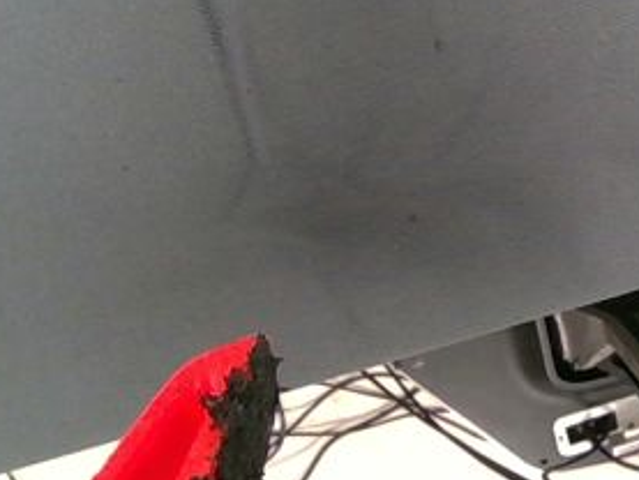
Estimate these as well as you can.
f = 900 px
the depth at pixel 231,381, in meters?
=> 0.089 m.
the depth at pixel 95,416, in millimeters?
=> 243 mm.
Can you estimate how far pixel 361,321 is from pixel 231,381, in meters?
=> 0.148 m.
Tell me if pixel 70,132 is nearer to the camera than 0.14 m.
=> No.
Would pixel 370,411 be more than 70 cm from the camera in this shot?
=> Yes.
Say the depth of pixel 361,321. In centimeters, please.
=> 23.6 cm.
